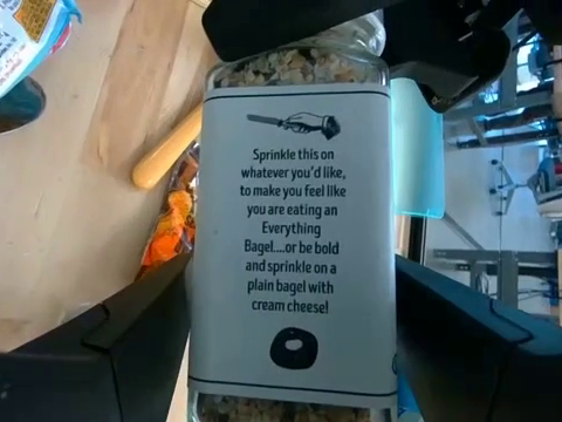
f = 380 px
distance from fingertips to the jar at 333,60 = 5.7 cm
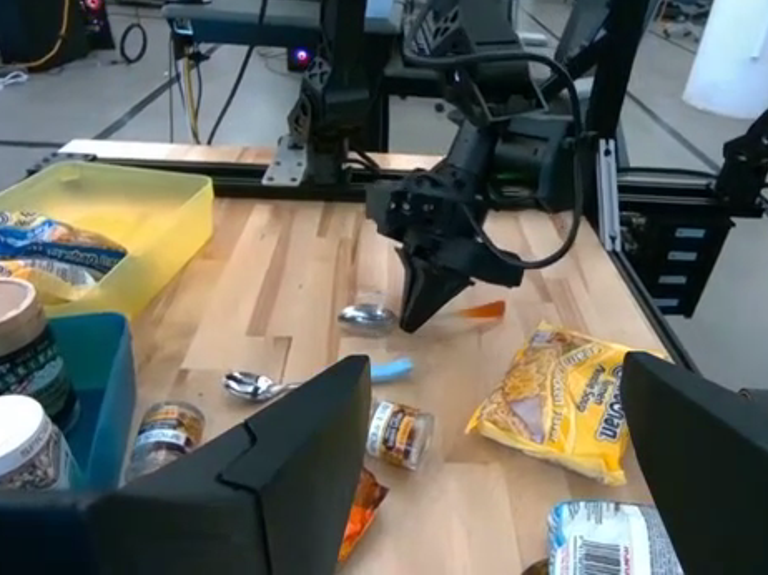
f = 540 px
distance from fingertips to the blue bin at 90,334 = 40.5 cm
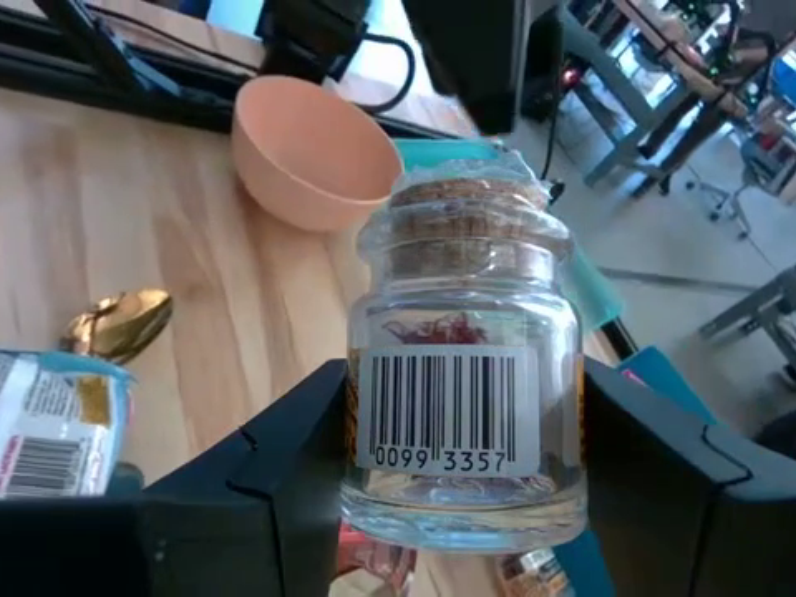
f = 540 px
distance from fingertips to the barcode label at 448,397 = 3.4 cm
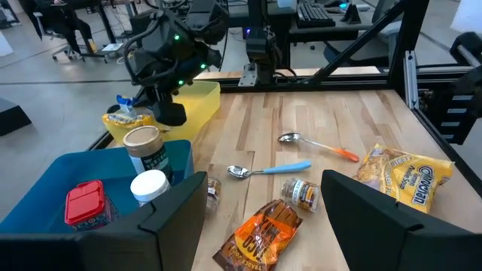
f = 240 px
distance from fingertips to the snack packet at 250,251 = 25.4 cm
